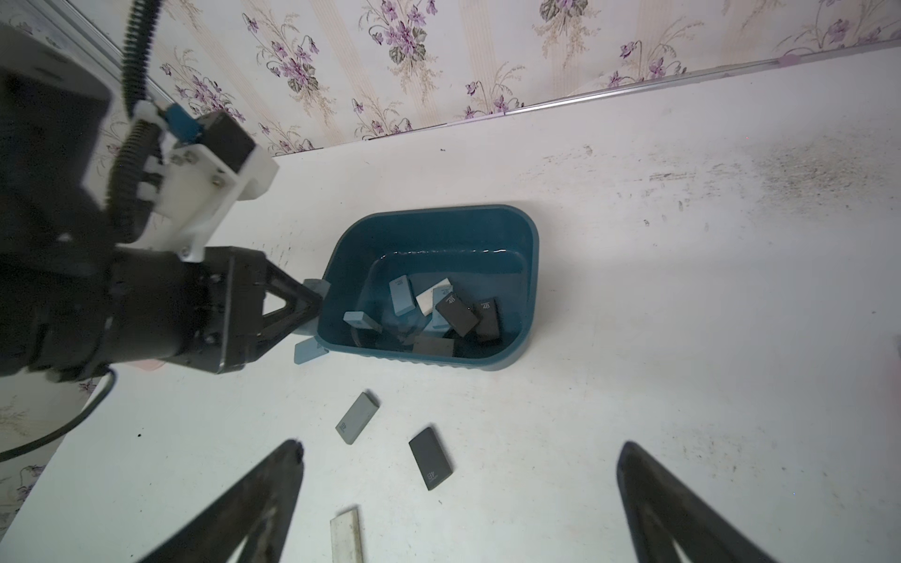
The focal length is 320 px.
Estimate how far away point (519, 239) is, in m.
0.36
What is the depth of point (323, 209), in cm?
54.6
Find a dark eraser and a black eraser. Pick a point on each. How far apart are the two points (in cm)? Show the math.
Dark eraser: at (433, 464), depth ≈ 29.7 cm
Black eraser: at (489, 329), depth ≈ 33.5 cm
Difference across the image ≈ 12.6 cm
Depth difference = 33.5 - 29.7 = 3.8 cm
Straight-line distance = √(difference across the image² + depth difference²) = √(12.6² + 3.8²) = 13.2 cm
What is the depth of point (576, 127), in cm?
45.3
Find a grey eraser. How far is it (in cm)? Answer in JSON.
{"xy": [364, 407], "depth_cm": 34.4}
